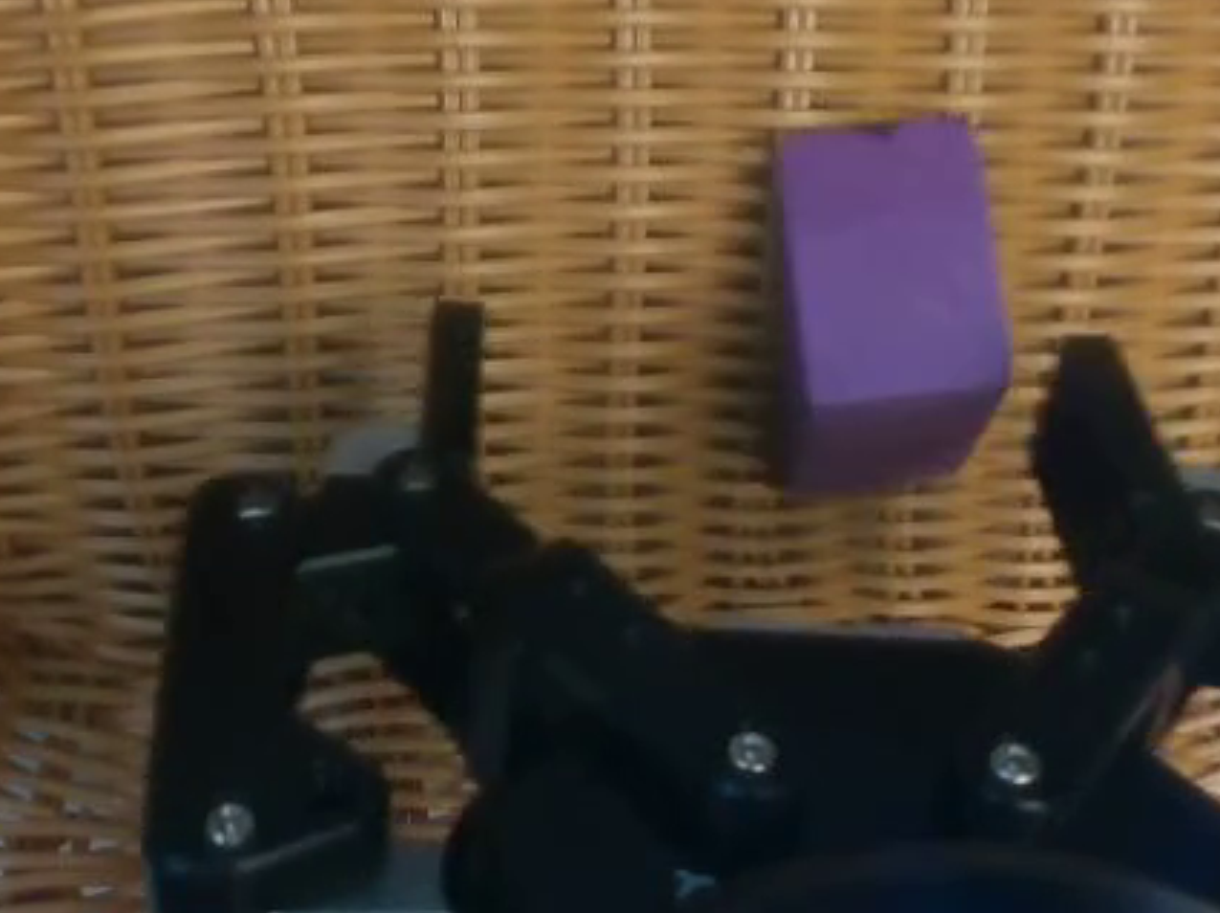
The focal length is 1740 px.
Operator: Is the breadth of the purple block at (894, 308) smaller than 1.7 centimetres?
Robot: No
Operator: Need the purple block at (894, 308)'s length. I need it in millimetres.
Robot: Approx. 57 millimetres
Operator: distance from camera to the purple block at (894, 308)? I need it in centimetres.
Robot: Approx. 25.8 centimetres
